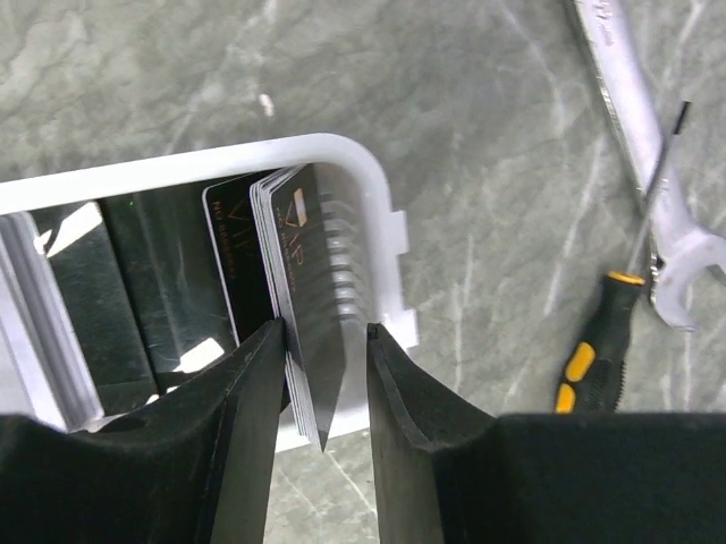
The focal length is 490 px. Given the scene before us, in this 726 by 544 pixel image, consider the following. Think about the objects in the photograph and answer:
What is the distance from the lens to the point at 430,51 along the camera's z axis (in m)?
0.187

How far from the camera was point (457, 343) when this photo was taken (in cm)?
23.0

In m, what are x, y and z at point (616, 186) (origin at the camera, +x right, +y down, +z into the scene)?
(0.113, -0.038, 0.223)

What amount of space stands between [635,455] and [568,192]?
0.205 metres

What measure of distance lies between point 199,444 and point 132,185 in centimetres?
12.9

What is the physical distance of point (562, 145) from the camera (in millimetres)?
211

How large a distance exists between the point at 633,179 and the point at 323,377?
0.532 ft

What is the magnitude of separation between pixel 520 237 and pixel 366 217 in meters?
0.074

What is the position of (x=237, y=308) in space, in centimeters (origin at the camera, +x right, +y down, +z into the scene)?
(-4.8, 1.4, 18.6)

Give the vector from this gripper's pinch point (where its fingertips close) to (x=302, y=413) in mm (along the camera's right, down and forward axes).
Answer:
(-8, 29, 13)

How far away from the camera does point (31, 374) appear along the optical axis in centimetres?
17.0

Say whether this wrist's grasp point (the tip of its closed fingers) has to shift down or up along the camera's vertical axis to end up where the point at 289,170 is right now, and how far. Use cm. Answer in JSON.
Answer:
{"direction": "up", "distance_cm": 5.2}

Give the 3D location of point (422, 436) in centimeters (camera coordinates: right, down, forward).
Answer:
(0.8, 2.2, 6.6)

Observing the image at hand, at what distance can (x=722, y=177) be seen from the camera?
235 mm

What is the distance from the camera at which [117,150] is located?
17.3cm

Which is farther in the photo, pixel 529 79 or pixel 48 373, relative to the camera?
pixel 529 79

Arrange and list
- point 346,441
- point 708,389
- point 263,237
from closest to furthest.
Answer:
point 263,237 → point 346,441 → point 708,389

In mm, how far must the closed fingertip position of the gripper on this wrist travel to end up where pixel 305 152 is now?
67

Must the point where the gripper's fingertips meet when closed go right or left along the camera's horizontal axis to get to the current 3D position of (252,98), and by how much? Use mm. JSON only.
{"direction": "left", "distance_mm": 28}

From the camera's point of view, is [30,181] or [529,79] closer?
[30,181]

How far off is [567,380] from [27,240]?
23.2 cm

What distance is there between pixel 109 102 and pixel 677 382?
30.0 centimetres

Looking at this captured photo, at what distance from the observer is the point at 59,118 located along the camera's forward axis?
6.52 inches

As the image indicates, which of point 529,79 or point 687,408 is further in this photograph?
point 687,408

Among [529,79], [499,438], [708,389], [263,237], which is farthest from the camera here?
[708,389]

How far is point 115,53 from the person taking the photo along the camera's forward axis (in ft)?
0.537

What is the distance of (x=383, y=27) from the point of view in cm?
18.1
